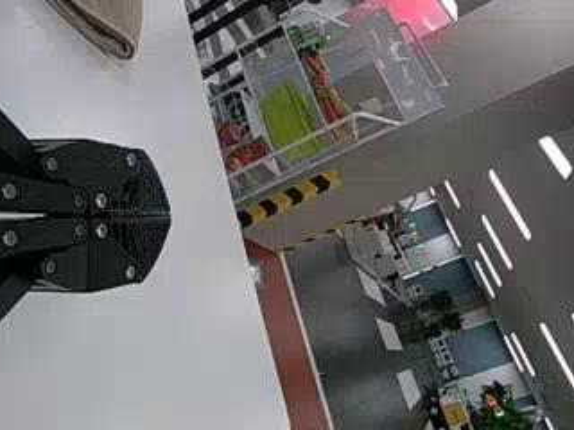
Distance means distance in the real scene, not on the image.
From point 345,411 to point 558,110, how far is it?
2803mm

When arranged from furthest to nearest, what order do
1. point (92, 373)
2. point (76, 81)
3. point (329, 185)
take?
point (329, 185) > point (76, 81) > point (92, 373)

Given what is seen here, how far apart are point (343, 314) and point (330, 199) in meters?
2.40

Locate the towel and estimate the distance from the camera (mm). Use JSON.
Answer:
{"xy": [115, 22], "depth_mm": 505}

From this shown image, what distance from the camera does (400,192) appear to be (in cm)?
288.0

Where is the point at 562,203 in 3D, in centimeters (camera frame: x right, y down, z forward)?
(302.6, -12.8, 414.7)

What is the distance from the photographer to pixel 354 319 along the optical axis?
508.3 centimetres

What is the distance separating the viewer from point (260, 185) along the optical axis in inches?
79.35

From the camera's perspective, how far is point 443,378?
10536mm

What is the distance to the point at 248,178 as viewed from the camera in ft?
6.36

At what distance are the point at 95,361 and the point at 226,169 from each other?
168.8 centimetres

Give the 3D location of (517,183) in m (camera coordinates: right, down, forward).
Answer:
(3.200, -0.437, 5.271)

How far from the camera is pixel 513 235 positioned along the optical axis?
651.7cm

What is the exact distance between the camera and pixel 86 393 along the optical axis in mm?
287

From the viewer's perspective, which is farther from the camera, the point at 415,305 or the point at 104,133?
the point at 415,305

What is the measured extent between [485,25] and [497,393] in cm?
910.2

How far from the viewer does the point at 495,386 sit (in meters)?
8.89

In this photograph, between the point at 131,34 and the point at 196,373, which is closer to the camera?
the point at 196,373
